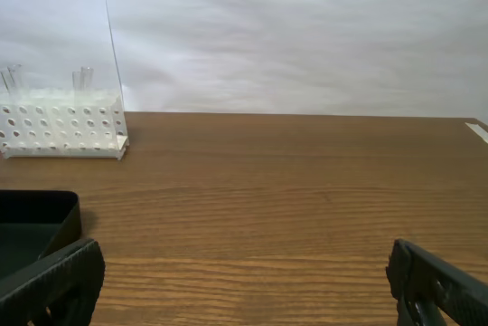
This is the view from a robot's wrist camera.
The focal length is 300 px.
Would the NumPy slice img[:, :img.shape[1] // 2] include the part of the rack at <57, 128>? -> yes
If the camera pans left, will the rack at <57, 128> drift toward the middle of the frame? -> yes
